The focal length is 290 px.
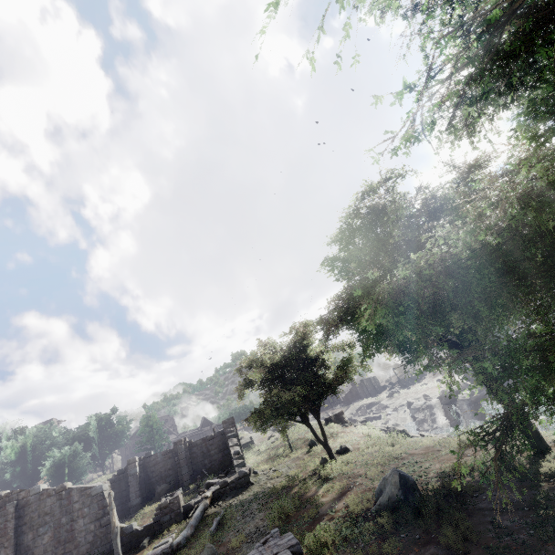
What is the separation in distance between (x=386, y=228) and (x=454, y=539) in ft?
35.0

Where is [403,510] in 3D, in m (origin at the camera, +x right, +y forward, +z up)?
(4.08, 9.25, -7.56)

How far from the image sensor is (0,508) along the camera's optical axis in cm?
1799

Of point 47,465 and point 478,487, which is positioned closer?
point 478,487

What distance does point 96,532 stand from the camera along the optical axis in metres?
17.9

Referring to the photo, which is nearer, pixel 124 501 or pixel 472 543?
pixel 472 543

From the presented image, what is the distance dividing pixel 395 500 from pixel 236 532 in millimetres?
8934

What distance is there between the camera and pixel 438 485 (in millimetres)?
10719

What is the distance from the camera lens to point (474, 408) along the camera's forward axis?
39.4m

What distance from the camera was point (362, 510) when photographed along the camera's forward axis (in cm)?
1078

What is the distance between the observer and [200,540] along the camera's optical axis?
14850 mm

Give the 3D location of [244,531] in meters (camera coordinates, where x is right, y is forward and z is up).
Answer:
(-1.61, 13.92, -12.41)

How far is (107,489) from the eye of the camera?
1950 centimetres

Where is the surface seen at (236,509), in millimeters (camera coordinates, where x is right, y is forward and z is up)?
(-2326, 16504, -13434)

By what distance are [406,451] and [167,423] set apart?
256 feet

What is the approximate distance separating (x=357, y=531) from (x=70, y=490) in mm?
19447

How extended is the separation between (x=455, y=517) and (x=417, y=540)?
1.31 m

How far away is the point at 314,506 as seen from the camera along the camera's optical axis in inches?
529

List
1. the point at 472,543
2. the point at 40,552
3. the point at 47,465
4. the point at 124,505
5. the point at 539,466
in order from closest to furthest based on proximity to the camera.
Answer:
1. the point at 472,543
2. the point at 539,466
3. the point at 40,552
4. the point at 124,505
5. the point at 47,465

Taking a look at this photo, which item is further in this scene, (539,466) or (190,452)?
(190,452)

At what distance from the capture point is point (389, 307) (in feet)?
10.8

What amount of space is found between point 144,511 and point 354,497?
20.0 meters

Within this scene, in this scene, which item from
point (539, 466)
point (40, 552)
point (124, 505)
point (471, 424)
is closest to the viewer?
point (539, 466)
